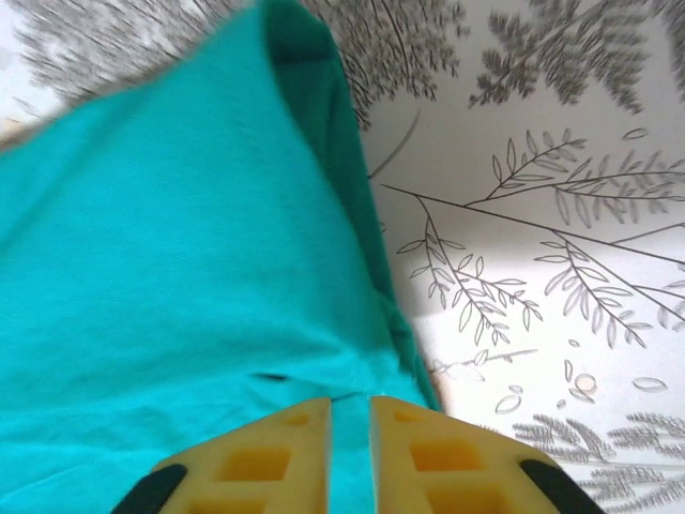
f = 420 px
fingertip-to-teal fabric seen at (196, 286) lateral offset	0.045 metres left
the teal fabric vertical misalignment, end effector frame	0.011 metres up
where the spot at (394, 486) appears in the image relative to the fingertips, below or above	below
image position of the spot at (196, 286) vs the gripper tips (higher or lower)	higher
